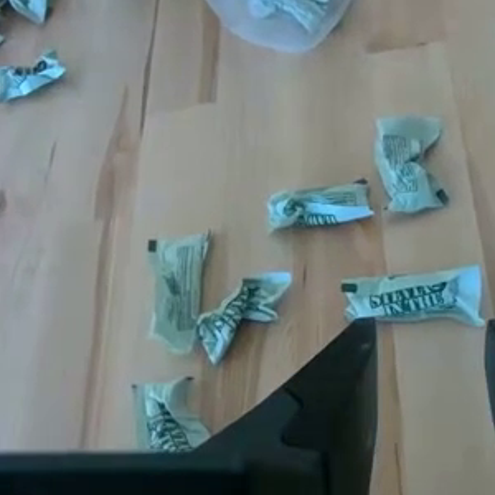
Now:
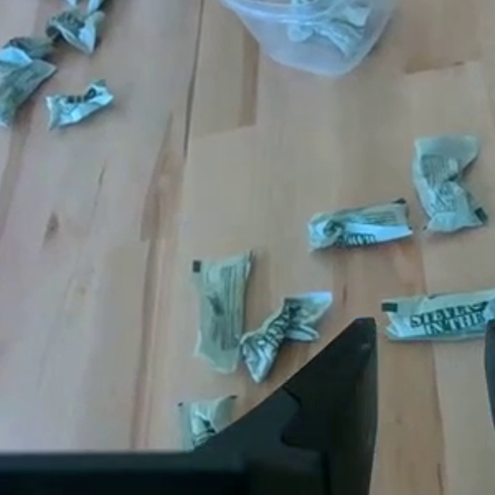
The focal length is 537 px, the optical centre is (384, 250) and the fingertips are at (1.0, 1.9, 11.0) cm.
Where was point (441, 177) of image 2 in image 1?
[403, 157]
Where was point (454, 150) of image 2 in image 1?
[416, 131]
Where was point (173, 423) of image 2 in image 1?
[126, 406]
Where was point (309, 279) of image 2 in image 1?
[268, 259]
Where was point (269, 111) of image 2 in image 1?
[230, 88]
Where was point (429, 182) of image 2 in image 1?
[391, 162]
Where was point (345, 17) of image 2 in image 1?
out of view
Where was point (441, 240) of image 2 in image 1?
[402, 220]
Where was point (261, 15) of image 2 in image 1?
out of view
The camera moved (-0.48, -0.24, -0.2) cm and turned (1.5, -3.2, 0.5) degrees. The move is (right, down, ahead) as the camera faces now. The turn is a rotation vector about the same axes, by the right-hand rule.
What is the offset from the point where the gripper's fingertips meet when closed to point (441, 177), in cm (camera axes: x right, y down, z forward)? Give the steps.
Same point in image 1: (403, 157)
Lens distortion: small
Without the rotation = (403, 157) rotated by (-1.5, 3.2, -0.5) degrees = (432, 171)
Shift in x = 432 − 441 = -9 px, too small to triangulate
Depth by eye ≈ 26.5 cm
Right of the camera = (x − centre x) × depth ÷ focal length = (441 − 384) × 26.5 ÷ 537 = 2.8 cm
Down from the camera = (y − centre y) × depth ÷ focal length = (177 − 250) × 26.5 ÷ 537 = -3.6 cm
Offset = (right, down, depth) − fingertips = (2.8, -3.6, 26.5) − (1.0, 1.9, 11.0) = (1.8, -5.5, 15.5) cm
Between the fingers? no
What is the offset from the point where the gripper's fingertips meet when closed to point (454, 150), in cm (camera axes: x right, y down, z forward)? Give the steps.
Same point in image 1: (416, 131)
Lens distortion: small
Without the rotation = (416, 131) rotated by (-1.5, 3.2, -0.5) degrees = (445, 145)
Shift in x = 445 − 454 = -9 px, too small to triangulate
Depth by eye ≈ 27.6 cm
Right of the camera = (x − centre x) × depth ÷ focal length = (454 − 384) × 27.6 ÷ 537 = 3.6 cm
Down from the camera = (y − centre y) × depth ÷ focal length = (150 − 250) × 27.6 ÷ 537 = -5.1 cm
Offset = (right, down, depth) − fingertips = (3.6, -5.1, 27.6) − (1.0, 1.9, 11.0) = (2.6, -7.0, 16.6) cm
Between the fingers? no
